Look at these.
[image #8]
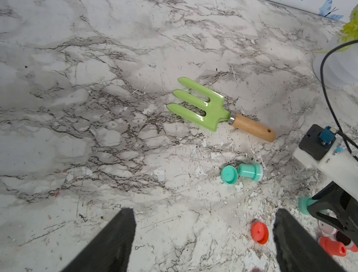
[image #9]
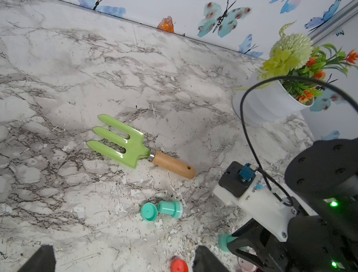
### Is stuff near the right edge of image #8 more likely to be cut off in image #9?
No

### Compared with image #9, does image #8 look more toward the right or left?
Left

